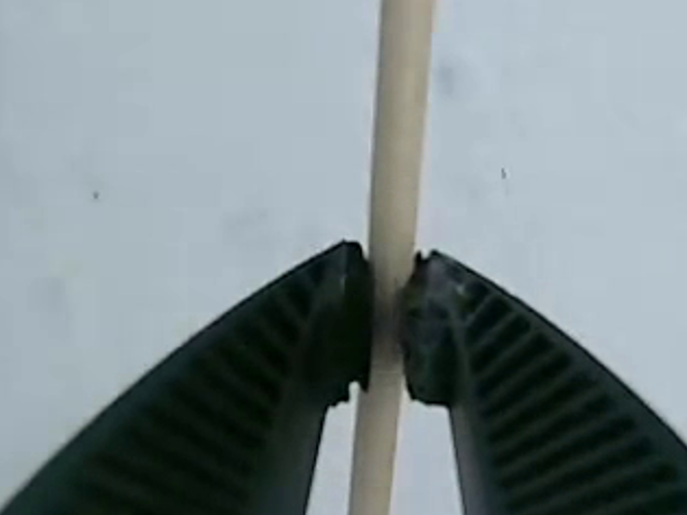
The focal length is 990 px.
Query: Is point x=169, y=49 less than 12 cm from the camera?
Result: No.
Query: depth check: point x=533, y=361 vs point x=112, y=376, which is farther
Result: Point x=112, y=376.
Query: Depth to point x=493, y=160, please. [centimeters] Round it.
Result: Roughly 28 cm.
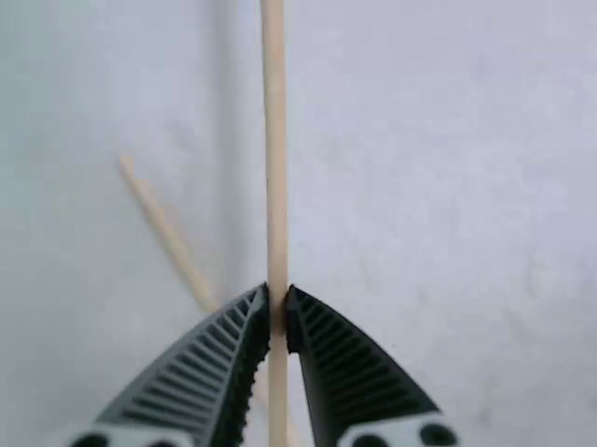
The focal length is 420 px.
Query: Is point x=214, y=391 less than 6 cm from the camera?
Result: No.
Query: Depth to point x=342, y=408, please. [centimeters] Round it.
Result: Roughly 9 cm.
